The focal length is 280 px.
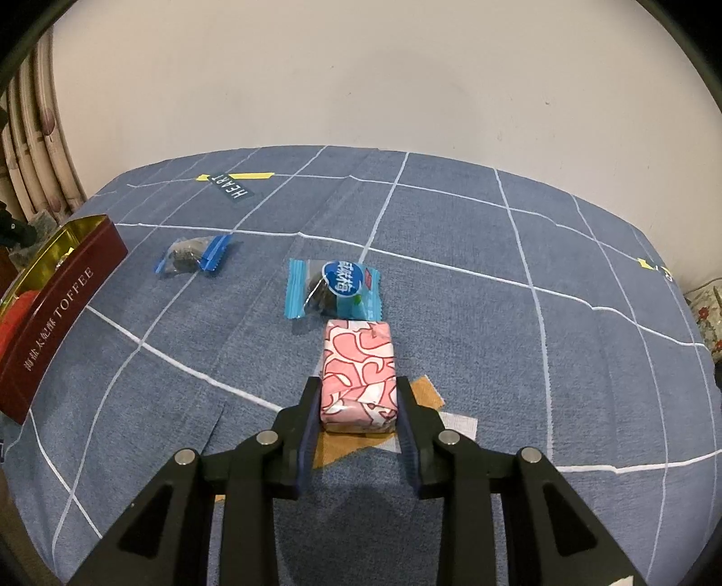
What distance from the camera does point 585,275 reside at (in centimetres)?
18.3

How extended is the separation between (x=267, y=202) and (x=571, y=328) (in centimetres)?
28.9

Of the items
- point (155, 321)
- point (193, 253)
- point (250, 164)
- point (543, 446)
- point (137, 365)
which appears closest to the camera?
point (543, 446)

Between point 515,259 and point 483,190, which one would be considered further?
point 483,190

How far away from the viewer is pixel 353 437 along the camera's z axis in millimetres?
114

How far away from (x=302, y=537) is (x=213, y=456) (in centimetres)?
5.5

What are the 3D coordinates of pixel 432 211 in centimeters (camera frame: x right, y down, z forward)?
(7.1, -9.3, 23.8)

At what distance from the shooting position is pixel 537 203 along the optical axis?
0.865ft

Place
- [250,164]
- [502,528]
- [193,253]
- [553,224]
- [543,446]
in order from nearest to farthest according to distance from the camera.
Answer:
[502,528] → [543,446] → [193,253] → [553,224] → [250,164]

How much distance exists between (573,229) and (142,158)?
2.890 ft

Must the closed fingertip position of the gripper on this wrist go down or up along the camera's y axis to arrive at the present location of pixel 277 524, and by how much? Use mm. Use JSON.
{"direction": "down", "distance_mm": 53}

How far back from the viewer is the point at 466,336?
5.82 inches

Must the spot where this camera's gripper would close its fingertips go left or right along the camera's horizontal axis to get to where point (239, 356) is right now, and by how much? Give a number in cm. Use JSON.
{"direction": "left", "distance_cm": 6.5}

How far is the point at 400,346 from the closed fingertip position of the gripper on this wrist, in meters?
0.033

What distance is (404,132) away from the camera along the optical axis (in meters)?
0.329

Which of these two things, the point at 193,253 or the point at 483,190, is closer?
the point at 193,253

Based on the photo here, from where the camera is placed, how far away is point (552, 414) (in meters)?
0.113

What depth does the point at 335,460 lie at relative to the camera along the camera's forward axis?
0.108 meters

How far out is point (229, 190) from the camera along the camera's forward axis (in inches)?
11.34

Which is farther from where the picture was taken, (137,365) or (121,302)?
(121,302)

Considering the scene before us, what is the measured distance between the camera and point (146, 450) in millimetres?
102

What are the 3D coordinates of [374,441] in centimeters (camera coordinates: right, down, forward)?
(0.8, 5.7, 11.3)

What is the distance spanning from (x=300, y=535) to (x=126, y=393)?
0.130 m

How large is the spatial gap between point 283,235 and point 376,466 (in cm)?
18.0

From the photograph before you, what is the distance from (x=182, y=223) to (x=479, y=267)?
292 millimetres

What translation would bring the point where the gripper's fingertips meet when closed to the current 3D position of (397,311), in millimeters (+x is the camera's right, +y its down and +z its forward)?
(23, -37, 32)

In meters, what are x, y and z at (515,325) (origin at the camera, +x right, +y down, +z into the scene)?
(0.099, 0.008, 0.152)
